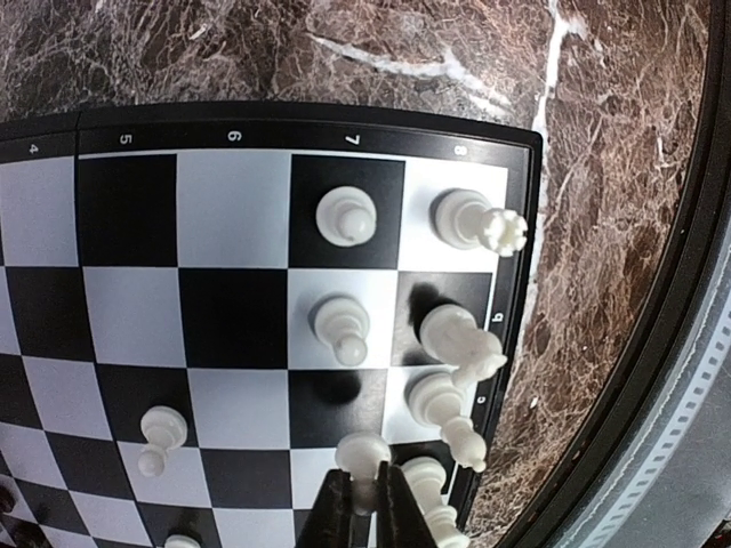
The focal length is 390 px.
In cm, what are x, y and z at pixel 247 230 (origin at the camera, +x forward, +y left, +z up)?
(10.4, 2.9, 1.2)

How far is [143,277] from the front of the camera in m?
0.10

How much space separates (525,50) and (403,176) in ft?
0.24

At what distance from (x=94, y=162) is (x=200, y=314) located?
0.179 ft

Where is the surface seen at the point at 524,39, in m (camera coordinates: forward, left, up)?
(0.116, -0.062, 0.086)

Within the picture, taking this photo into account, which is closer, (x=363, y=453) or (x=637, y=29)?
(x=363, y=453)

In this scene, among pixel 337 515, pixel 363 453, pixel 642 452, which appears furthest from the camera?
pixel 642 452

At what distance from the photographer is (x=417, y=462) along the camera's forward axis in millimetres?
130

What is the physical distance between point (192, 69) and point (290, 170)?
1.94 inches

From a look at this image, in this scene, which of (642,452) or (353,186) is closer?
(353,186)

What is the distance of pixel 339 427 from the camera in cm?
12.4

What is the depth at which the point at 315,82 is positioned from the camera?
0.11 m

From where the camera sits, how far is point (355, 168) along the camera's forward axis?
0.10 m

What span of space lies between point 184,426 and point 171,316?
0.122ft

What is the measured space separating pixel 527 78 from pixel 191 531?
0.720 feet

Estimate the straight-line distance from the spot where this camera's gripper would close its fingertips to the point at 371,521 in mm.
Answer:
71

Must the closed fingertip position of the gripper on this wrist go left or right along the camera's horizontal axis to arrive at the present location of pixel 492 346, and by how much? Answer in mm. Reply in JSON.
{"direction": "right", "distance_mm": 32}

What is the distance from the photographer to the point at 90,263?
0.320 feet

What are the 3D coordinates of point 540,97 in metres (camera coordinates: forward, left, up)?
(0.123, -0.068, 0.065)

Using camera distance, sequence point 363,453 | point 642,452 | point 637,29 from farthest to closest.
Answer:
point 642,452 > point 637,29 > point 363,453

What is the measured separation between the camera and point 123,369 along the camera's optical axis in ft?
0.35

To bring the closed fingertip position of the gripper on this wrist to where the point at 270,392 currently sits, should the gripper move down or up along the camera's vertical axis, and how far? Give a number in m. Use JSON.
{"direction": "up", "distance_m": 0.018}

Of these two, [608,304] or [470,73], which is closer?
[470,73]

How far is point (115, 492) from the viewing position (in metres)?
0.12

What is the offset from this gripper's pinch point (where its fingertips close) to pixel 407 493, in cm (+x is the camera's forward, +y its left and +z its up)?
(-1.6, -0.9, 0.7)

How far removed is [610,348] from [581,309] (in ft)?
0.11

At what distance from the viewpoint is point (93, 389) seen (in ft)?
0.35
